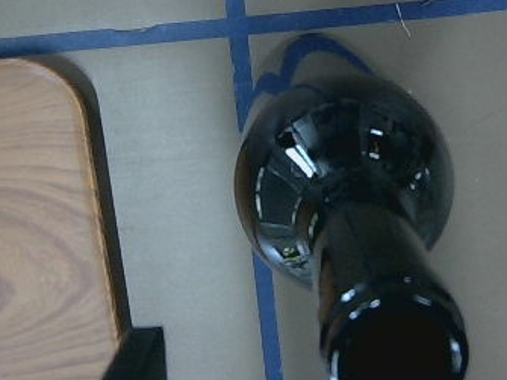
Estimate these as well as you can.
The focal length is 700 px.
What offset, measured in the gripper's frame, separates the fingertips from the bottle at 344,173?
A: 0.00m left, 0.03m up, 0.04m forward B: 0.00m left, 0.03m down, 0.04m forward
A: 0.00m left, 0.03m up, 0.04m forward
